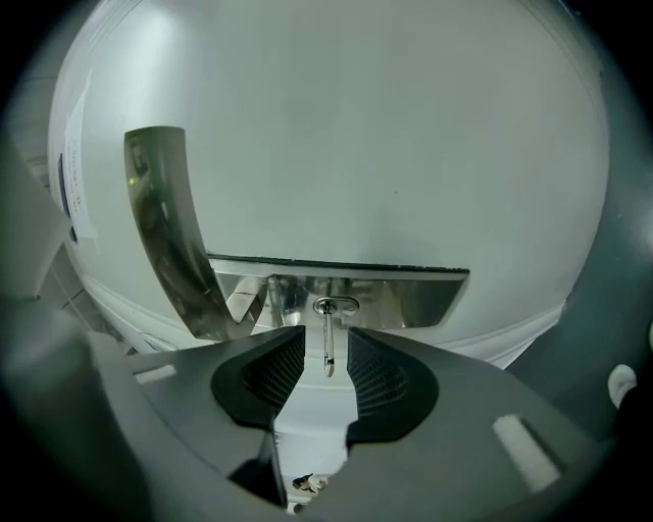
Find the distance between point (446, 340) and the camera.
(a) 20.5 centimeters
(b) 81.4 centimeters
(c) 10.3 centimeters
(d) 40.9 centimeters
a
